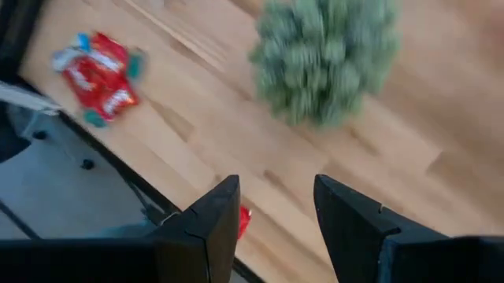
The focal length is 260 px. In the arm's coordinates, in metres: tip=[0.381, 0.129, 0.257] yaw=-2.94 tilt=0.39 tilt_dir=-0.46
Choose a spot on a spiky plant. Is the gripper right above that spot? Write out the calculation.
Spiky plant: pixel (323, 54)
Spot straight below the gripper: (322, 132)
Error right in the picture ≈ 0.007 m
Error up in the picture ≈ 0.078 m
Picture right, in the arm's axes = (cos(yaw), sin(yaw)) = (cos(-2.94), sin(-2.94)) = (-0.980, -0.200)
Picture up, in the arm's axes = (-sin(yaw), cos(yaw)) = (0.200, -0.980)
Move = error right × picture right + error up × picture up = 0.007 × (-0.980, -0.200) + 0.078 × (0.200, -0.980) = (0.009, -0.078) m
New position = tip + move = (0.381, 0.129) + (0.009, -0.078) = (0.390, 0.051) m
Length of the move = √(0.009² + (-0.078)²) = 0.079 m
Lined up (within 0.02 m)? 0.079 ≥ 0.02, so no
